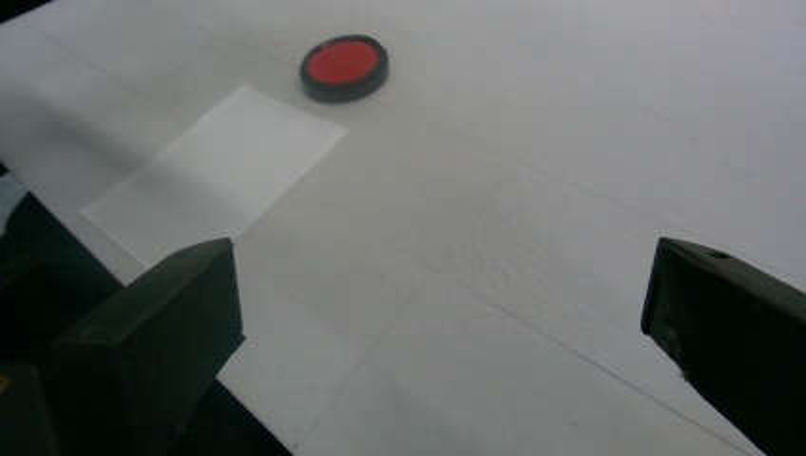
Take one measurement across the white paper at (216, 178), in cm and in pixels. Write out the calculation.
Physical size ~ 14.8 cm
Edges: (125, 250), (302, 112)
Size in pixels = sqrt((302 - 125)**2 + (250 - 112)**2) = 224 px
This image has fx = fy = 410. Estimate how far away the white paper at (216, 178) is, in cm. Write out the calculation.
Depth = focal length * physical size / size in pixels = 410 * 14.8 / 224 = 27.1 cm
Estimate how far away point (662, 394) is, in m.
0.17
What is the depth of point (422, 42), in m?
0.34
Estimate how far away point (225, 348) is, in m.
0.08
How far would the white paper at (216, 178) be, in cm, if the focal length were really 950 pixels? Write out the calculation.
Depth = focal length * physical size / size in pixels = 950 * 14.8 / 224 = 62.8 cm
